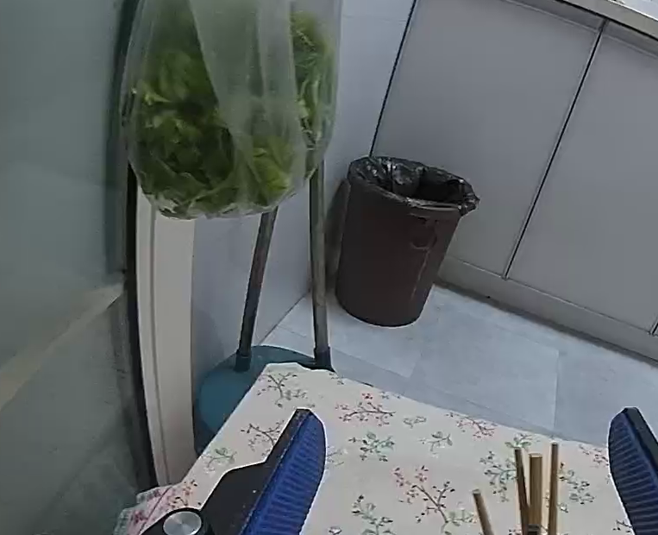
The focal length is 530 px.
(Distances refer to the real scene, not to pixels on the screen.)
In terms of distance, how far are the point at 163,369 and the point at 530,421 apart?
2.529ft

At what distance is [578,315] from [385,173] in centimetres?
58.9

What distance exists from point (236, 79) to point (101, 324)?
0.253 m

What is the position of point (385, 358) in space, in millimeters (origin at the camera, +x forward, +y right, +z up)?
(1060, 112, -183)

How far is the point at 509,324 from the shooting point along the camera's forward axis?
4.049ft

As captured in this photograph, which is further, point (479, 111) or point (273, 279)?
point (479, 111)

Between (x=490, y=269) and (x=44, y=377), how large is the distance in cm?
110.8

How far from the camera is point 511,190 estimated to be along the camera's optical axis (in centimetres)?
114.7

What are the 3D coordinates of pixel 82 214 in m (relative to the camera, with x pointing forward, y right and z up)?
(0.312, -0.160, 0.034)

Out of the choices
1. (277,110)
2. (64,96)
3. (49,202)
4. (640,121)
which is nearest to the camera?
(277,110)

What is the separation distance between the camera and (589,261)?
3.730ft

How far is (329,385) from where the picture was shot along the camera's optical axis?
1.901 ft

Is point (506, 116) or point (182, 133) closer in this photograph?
point (182, 133)

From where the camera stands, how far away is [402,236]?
102.5cm

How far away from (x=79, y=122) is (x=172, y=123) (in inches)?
4.34

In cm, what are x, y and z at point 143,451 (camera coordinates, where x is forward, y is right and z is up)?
(45.3, -18.0, -16.4)

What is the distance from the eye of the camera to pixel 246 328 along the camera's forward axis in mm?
771

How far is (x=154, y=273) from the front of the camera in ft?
1.267

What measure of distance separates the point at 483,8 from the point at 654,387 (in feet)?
3.224

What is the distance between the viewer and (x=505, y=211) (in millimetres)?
1175

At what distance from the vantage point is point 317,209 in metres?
0.683

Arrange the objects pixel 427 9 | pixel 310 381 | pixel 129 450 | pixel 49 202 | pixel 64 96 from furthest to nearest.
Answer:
pixel 427 9 > pixel 310 381 > pixel 129 450 > pixel 49 202 > pixel 64 96

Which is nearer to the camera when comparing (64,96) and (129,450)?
(64,96)
